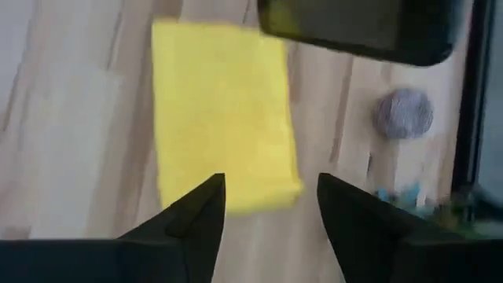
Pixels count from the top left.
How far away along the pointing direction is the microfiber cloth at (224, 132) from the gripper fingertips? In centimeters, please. Something like 16.3 centimeters.
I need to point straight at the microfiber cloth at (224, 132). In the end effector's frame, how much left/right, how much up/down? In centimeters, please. The gripper should go 3.9 centimeters to the left and 3.0 centimeters down.
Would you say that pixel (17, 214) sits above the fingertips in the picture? No.
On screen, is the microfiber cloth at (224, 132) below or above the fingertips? The microfiber cloth at (224, 132) appears above the fingertips in the photo.
